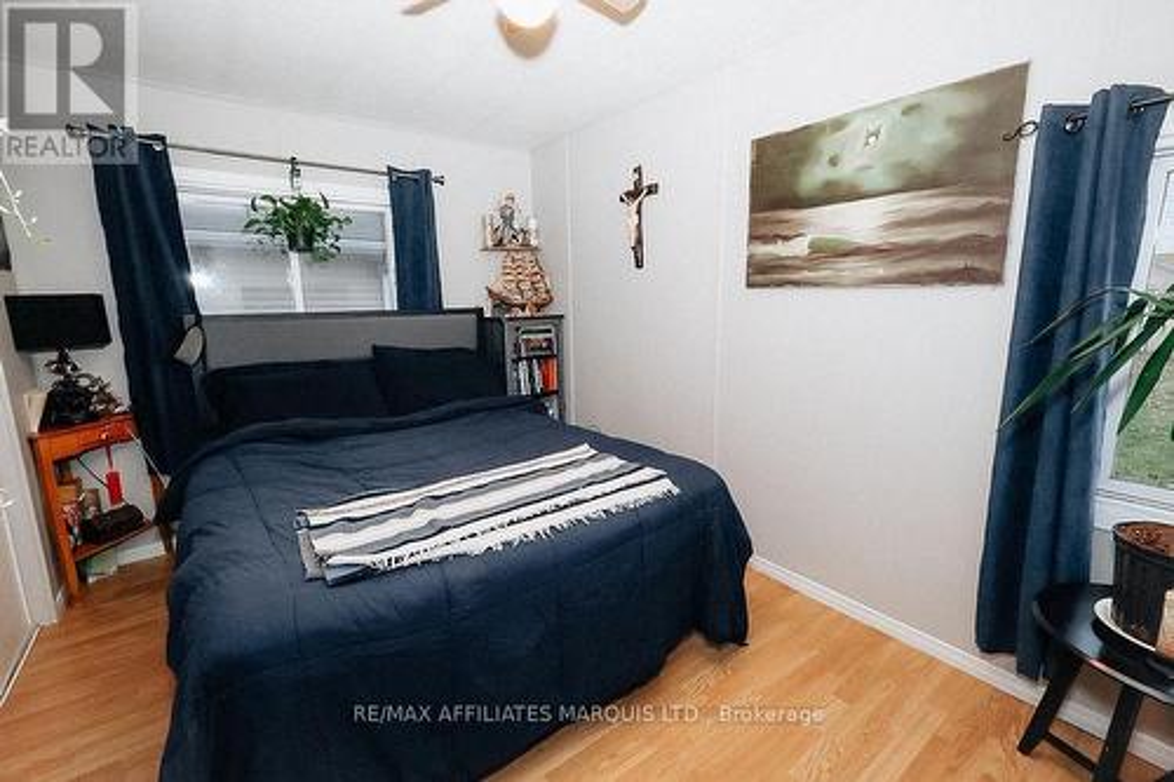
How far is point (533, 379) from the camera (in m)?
3.506
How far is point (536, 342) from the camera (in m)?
3.489
